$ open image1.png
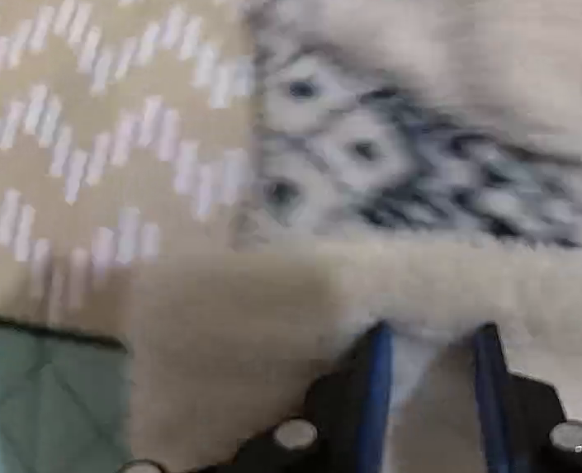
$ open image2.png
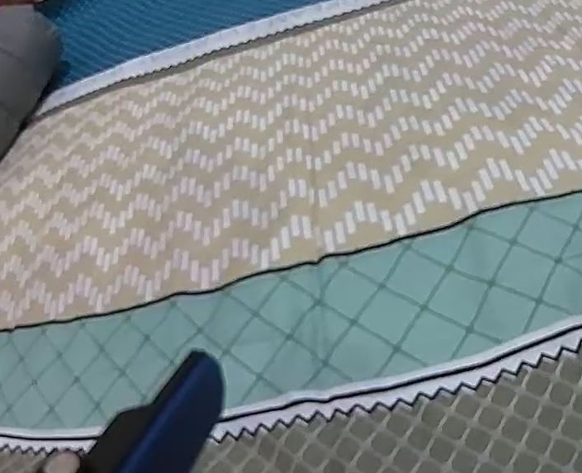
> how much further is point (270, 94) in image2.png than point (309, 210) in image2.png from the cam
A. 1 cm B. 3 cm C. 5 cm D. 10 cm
D
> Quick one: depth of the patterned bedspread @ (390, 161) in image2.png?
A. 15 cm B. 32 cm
B
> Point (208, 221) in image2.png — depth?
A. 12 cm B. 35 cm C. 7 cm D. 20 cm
B
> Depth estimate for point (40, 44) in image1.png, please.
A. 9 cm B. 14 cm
B
